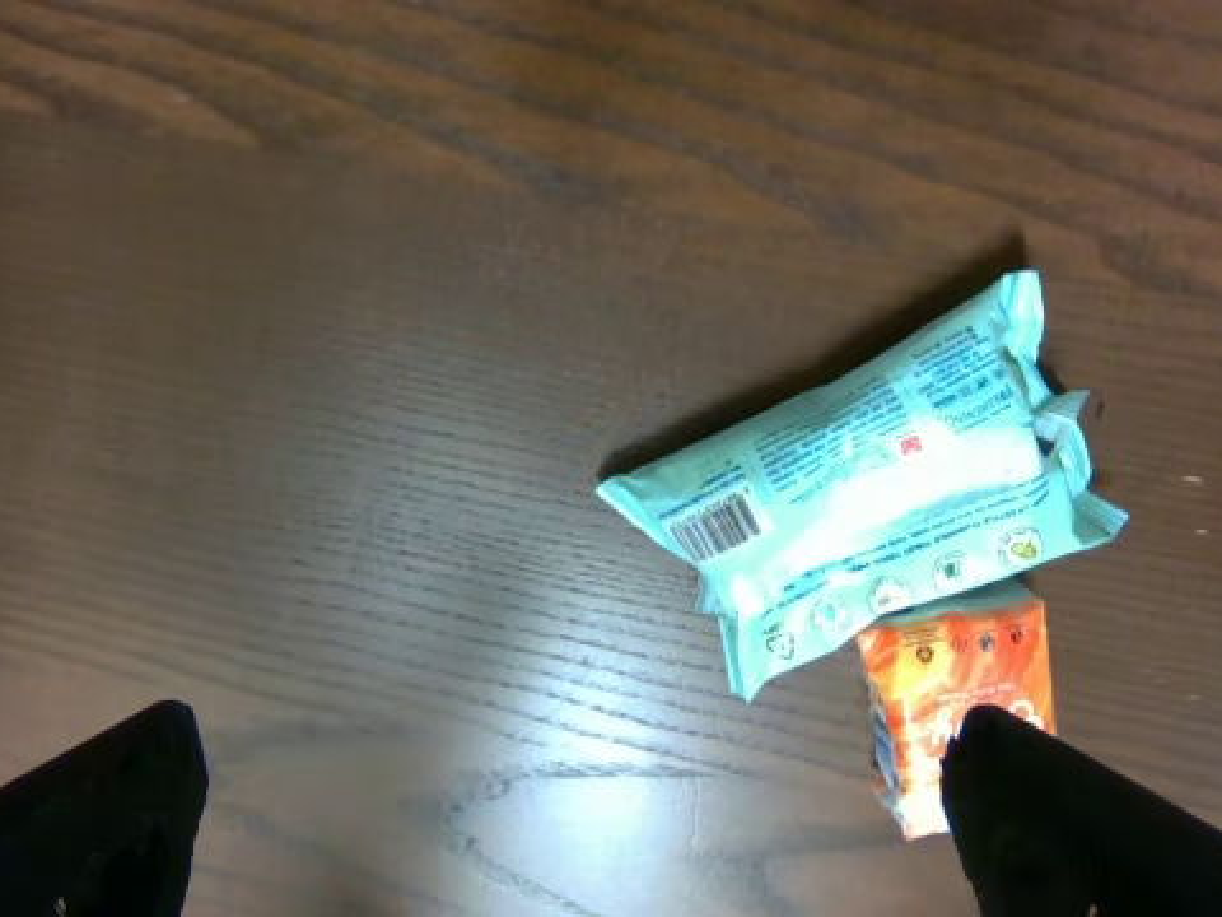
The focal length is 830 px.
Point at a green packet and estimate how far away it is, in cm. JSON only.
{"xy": [892, 492], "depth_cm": 22.9}
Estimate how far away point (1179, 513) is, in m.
0.252
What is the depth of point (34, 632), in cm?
28.3
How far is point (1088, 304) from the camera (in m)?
0.236
